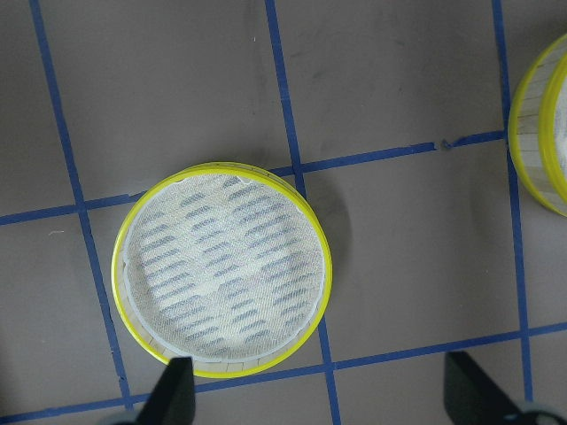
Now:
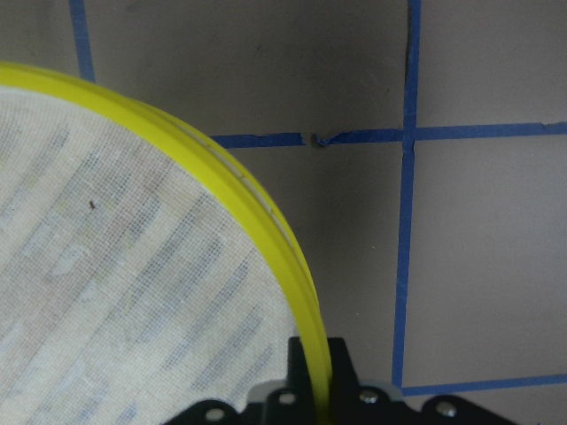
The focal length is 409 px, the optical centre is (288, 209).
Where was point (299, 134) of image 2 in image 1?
[432, 142]
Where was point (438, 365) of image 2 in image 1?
[555, 306]
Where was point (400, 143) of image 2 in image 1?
[503, 140]
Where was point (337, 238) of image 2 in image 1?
[466, 214]
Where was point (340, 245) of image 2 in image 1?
[469, 219]
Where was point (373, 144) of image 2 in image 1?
[484, 143]
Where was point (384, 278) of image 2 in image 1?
[504, 240]
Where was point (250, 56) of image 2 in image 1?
[394, 95]
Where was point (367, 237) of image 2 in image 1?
[488, 211]
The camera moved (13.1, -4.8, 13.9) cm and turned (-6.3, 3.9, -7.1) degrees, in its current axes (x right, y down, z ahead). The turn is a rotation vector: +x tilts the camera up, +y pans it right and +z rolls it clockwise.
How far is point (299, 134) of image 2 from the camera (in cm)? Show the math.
Same point in image 1: (432, 142)
Lens distortion: small
Corrected for the turn = (432, 142) rotated by (6.3, -3.9, 7.1) degrees = (414, 114)
Disparity in x = 414 - 299 = 115 px
Pixels from centre = 414 - 288 = 126 px
Depth = (focal length * move right - pixels from centre * move ahead) / disparity = (409 * 13.1 - 126 * 13.9) / 115 = (5357.9 - 1751.4) / 115 = 3606.5 / 115 = 31.4 cm
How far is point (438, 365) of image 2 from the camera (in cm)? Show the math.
Same point in image 1: (555, 306)
Lens distortion: small
Corrected for the turn = (555, 306) rotated by (6.3, -3.9, 7.1) degrees = (501, 285)
Disparity in y = 285 - 365 = -80 px
Pixels from centre = 285 - 209 = 76 px
Depth = (focal length * move down - pixels from centre * move ahead) / disparity = (409 * (-4.8) - 76 * 13.9) / (-80) = (-1963.2 - 1056.4) / (-80) = -3019.6 / (-80) = 37.7 cm
